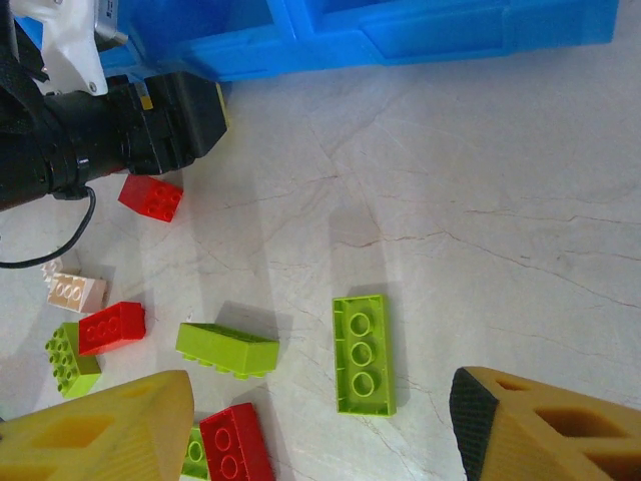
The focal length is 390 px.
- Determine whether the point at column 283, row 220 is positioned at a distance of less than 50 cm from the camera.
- Yes.
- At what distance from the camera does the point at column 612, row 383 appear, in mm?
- Maybe 167 mm.
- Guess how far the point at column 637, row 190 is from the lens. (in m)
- 0.176 m, roughly.
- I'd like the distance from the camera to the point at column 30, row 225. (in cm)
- Around 49.2 cm.
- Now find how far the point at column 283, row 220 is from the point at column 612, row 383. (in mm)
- Best guess: 202 mm.
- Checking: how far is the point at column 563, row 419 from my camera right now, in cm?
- Depth: 7.1 cm.
